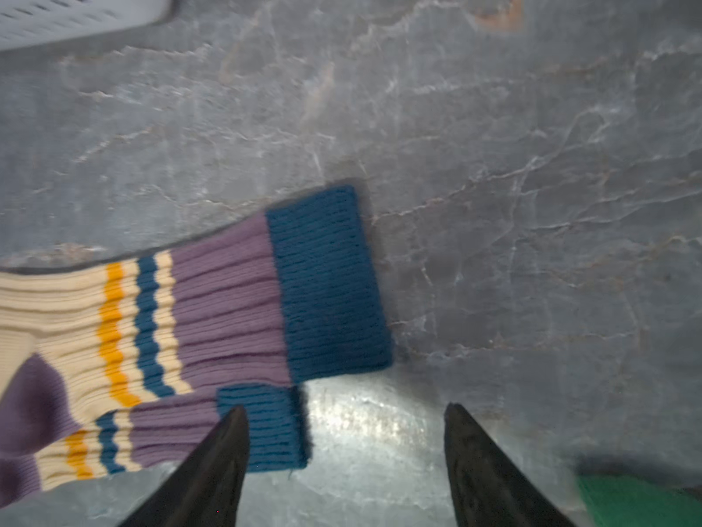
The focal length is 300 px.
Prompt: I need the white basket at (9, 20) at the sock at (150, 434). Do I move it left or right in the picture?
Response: Right

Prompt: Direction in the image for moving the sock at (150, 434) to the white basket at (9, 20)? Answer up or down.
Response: Up

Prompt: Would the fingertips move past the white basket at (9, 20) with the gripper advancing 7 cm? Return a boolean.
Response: False

